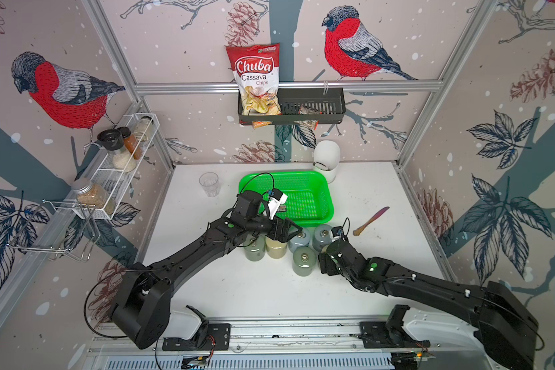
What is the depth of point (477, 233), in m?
0.816
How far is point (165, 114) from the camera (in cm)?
106.9
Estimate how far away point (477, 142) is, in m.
0.800
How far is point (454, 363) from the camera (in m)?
0.688
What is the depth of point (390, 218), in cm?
102.5
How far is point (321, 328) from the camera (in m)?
0.764
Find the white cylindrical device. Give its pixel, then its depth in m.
(327, 153), 1.091 m
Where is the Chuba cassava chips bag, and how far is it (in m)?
(260, 94), 0.873 m
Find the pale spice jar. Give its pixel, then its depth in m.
(142, 130), 0.851 m
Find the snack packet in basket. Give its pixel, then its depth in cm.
(303, 110), 92.5 cm
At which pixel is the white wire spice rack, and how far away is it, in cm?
(141, 129), 85.4 cm
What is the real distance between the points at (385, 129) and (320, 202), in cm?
49.0
